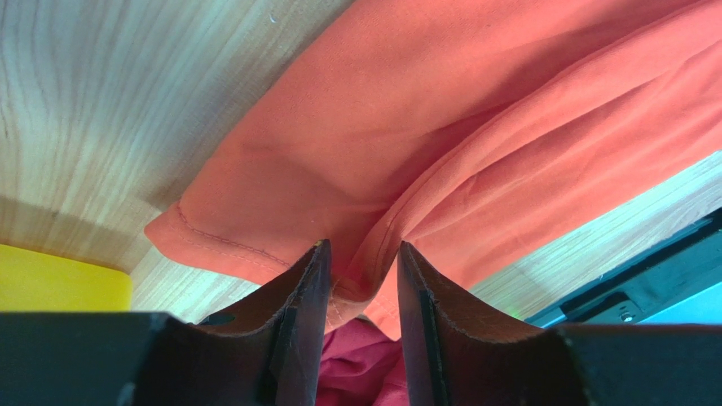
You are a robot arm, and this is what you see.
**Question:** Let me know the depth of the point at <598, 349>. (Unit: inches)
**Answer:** 1.2in

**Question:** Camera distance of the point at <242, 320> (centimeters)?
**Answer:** 7.2cm

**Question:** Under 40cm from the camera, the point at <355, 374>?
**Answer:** yes

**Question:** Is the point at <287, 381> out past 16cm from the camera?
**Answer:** no

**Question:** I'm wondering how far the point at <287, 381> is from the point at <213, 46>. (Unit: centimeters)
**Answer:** 9.7cm

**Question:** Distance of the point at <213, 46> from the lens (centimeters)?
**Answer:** 11.0cm

